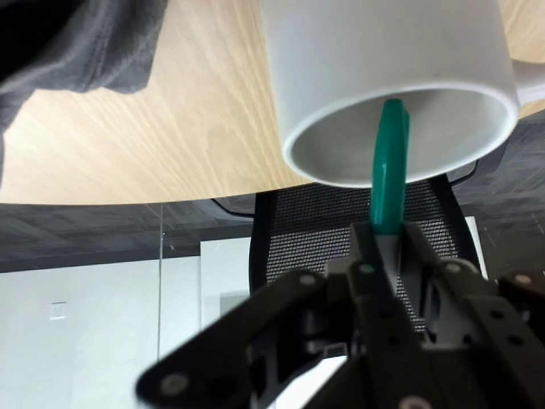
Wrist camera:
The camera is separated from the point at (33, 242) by 10.3 ft.
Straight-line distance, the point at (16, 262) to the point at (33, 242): 1.9 ft.
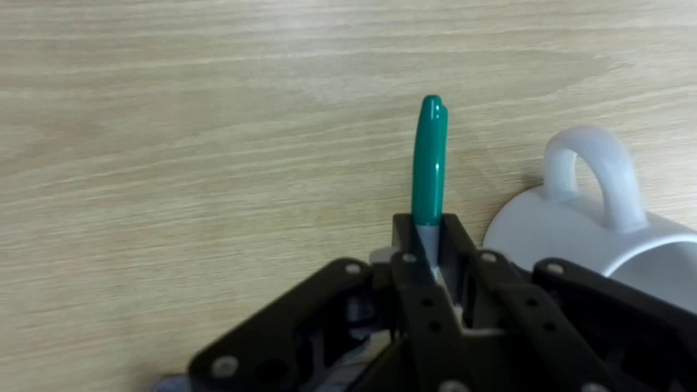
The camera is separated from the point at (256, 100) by 0.8 ft.
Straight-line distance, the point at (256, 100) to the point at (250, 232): 0.3 ft.
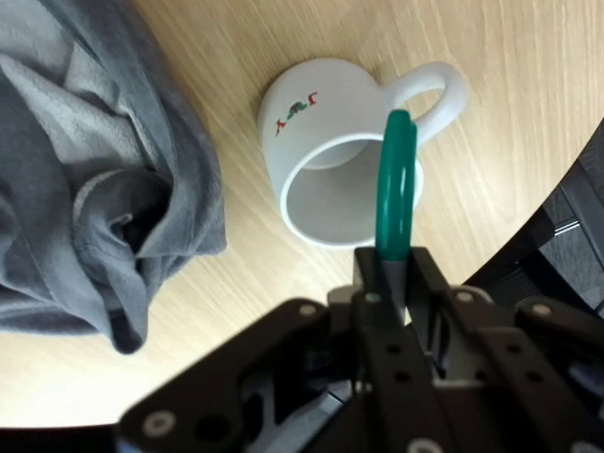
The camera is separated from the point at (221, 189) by 1.2 ft.
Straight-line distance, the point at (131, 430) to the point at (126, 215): 0.8 ft.
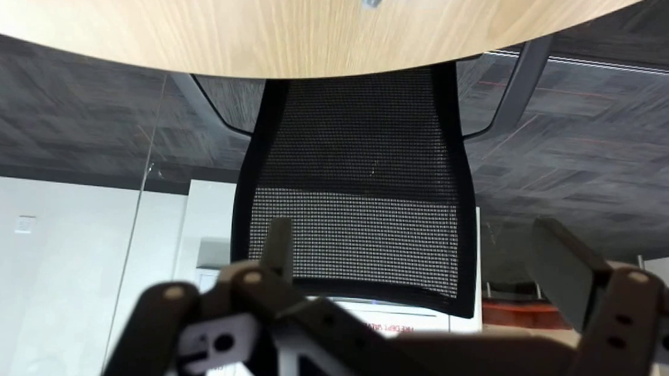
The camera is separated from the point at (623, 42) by 5.3 ft.
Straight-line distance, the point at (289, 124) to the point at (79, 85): 5.6 ft.
